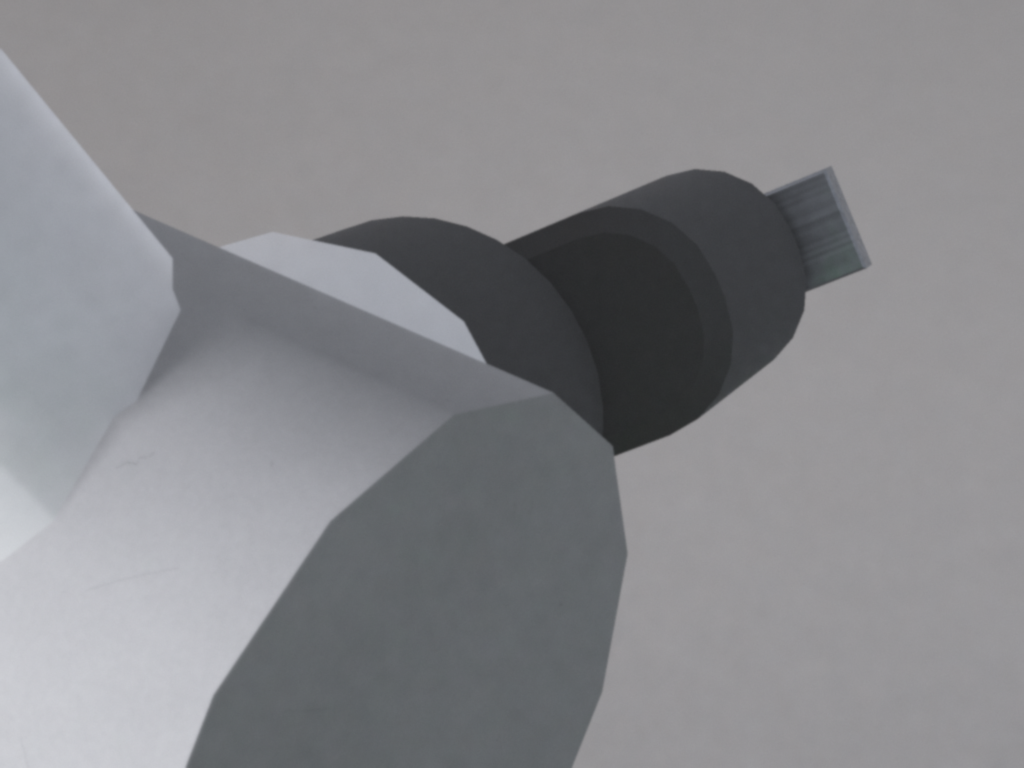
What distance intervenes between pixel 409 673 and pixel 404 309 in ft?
0.280

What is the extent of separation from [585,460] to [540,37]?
2.817 meters

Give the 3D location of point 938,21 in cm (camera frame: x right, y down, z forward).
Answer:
(51.8, -44.0, 314.1)

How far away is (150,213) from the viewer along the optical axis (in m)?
2.784

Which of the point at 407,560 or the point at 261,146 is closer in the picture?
the point at 407,560

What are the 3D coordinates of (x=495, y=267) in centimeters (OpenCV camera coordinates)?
(-0.3, -1.9, 41.5)

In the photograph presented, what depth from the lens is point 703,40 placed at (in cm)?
309.7

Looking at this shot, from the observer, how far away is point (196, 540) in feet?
0.881

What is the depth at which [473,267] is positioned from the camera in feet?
1.343

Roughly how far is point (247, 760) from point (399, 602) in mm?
26

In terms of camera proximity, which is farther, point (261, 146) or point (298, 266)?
point (261, 146)

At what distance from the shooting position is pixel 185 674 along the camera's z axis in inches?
10.27

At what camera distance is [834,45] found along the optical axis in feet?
10.143

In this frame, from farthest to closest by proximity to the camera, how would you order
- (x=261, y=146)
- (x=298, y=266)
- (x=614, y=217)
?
(x=261, y=146) > (x=614, y=217) > (x=298, y=266)

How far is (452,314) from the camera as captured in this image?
0.376 metres

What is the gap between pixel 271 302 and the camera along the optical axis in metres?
0.303

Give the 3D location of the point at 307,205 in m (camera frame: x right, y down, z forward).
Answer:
(-0.221, -0.193, 2.801)

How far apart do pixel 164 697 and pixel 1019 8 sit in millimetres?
3022

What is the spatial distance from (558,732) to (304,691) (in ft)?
0.225

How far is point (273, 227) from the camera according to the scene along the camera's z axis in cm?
276.6

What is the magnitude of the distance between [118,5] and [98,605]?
9.673 ft

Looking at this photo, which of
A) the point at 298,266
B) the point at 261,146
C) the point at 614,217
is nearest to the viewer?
the point at 298,266
